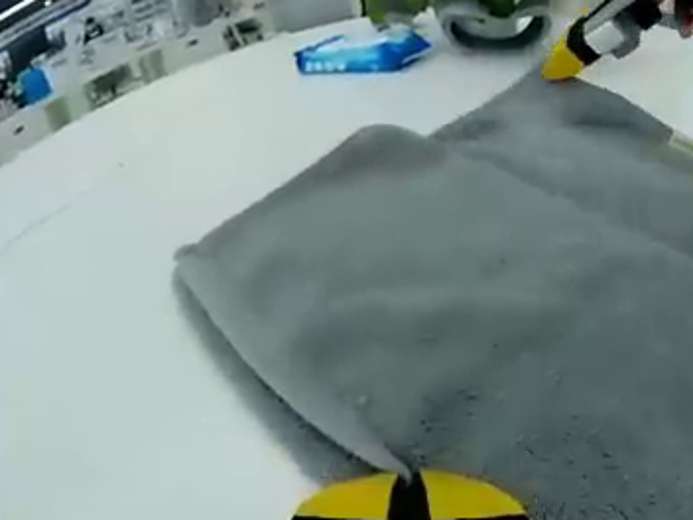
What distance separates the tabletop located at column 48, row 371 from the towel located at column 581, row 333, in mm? 267
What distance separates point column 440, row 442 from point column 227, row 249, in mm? 147
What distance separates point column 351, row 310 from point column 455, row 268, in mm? 49
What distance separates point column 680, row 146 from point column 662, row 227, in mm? 133
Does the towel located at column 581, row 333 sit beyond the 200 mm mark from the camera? Nope
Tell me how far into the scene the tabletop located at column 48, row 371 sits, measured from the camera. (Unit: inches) 7.3
